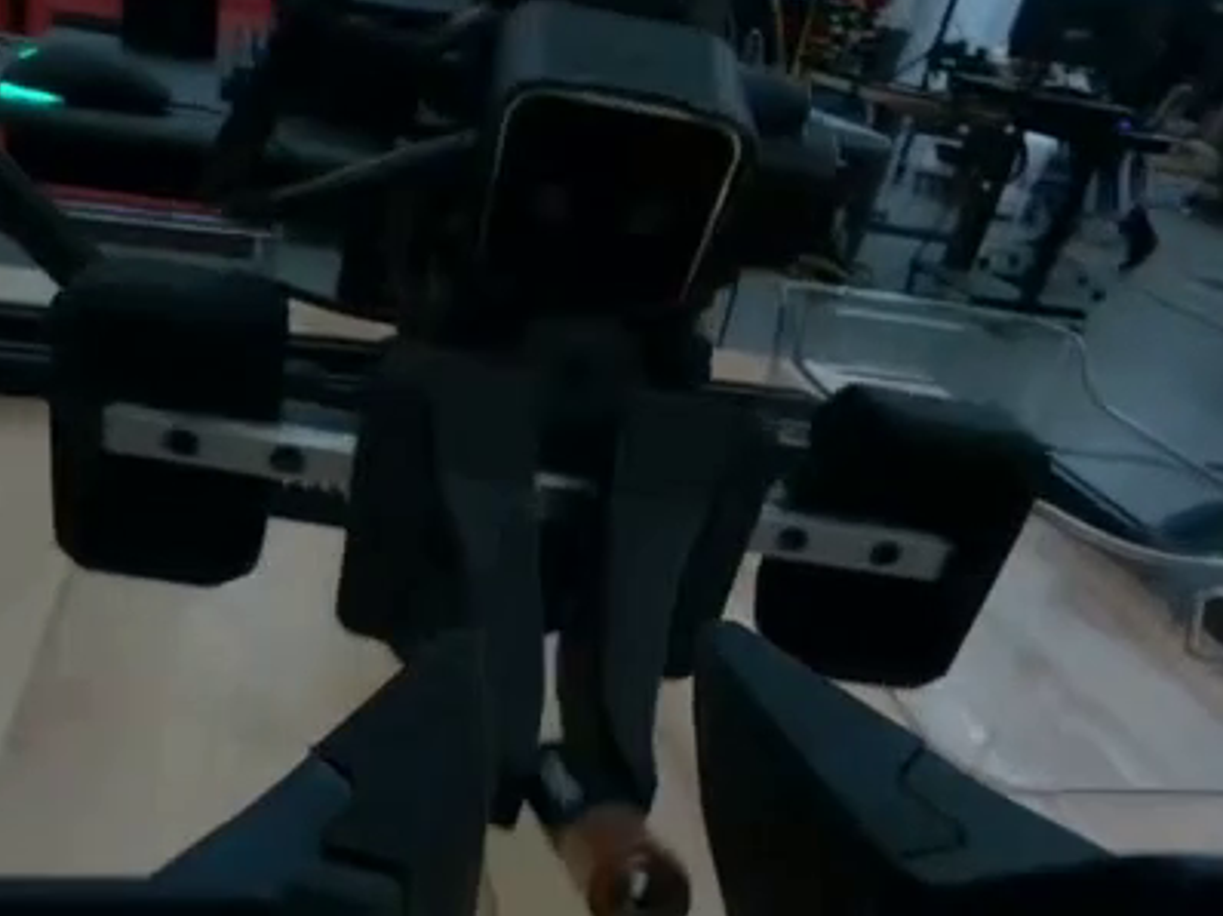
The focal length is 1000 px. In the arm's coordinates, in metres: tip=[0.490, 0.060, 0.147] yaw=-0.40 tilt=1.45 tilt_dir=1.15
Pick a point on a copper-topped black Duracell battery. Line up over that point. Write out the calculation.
Copper-topped black Duracell battery: at (628, 874)
Spot straight below the gripper: (533, 809)
Gap right in the image ≈ 0.008 m
Gap up in the image ≈ -0.014 m
Image right, in the arm's axes = (cos(yaw), sin(yaw)) = (cos(-0.40), sin(-0.40)) = (0.921, -0.389)
Image up, in the arm's axes = (-sin(yaw), cos(yaw)) = (0.389, 0.921)
Move = gap right × image right + gap up × image up = 0.008 × (0.921, -0.389) + (-0.014) × (0.389, 0.921) = (0.002, -0.016) m
Target = tip + move = (0.490, 0.060) + (0.002, -0.016) = (0.492, 0.044) m
Length of the move = √(0.002² + (-0.016)²) = 0.016 m
Already lined up (within 0.02 m)? 0.016 < 0.02, so yes
